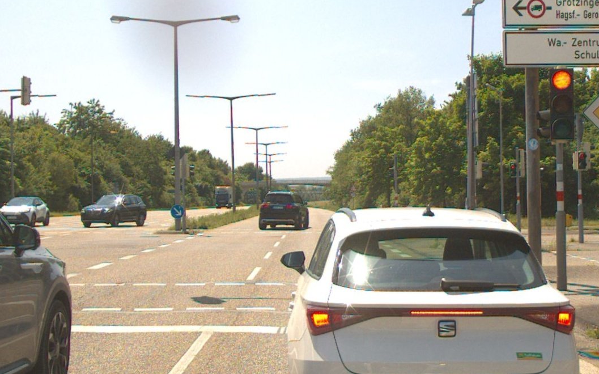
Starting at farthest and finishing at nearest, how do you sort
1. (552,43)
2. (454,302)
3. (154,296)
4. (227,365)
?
(552,43) > (154,296) > (227,365) > (454,302)

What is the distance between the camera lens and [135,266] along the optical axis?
67.3ft

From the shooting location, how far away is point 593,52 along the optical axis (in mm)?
16836

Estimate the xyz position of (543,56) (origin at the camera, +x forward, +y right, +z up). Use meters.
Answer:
(16.80, 4.53, 2.29)

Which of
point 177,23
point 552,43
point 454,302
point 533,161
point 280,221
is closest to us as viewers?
point 454,302

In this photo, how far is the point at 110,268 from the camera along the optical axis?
20.0 metres

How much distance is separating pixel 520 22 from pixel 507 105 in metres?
44.1

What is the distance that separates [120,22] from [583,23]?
1082 inches

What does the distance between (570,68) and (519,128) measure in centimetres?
4507

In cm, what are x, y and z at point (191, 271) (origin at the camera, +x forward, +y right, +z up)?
(1913, -224, -167)

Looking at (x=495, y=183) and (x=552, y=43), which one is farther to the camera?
(x=495, y=183)

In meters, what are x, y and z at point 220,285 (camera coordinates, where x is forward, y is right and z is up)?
(16.01, -1.37, -1.64)

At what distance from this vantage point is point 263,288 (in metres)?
15.6

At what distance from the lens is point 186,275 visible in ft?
60.4

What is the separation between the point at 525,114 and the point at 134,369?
186ft

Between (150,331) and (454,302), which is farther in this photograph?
(150,331)

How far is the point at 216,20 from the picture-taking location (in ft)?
134

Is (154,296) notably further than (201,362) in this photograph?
Yes

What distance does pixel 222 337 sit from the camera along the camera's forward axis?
1012 centimetres

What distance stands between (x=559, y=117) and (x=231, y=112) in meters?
56.5

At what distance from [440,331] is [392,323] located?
0.82 feet

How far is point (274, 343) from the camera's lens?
9.91m

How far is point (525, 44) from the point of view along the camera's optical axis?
16792 millimetres
